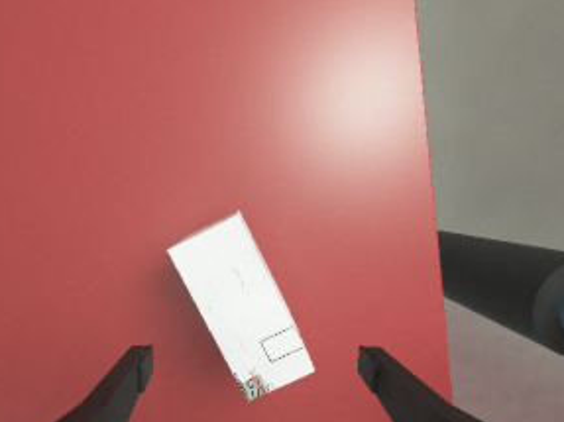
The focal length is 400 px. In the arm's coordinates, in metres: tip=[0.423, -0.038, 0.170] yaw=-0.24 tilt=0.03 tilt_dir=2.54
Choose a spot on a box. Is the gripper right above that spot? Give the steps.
Box: at (242, 307)
Where the gripper would land: (252, 305)
Error right in the picture ≈ -0.006 m
Error up in the picture ≈ -0.001 m
Picture right, in the arm's axes = (cos(yaw), sin(yaw)) = (cos(-0.24), sin(-0.24)) = (0.971, -0.238)
Picture up, in the arm's axes = (-sin(yaw), cos(yaw)) = (0.238, 0.971)
Move = error right × picture right + error up × picture up = -0.006 × (0.971, -0.238) + (-0.001) × (0.238, 0.971) = (-0.006, 0.000) m
Target = tip + move = (0.423, -0.038) + (-0.006, 0.000) = (0.417, -0.038) m
Length of the move = √((-0.006)² + 0.000²) = 0.006 m
Lined up (within 0.02 m)? 0.006 < 0.02, so yes
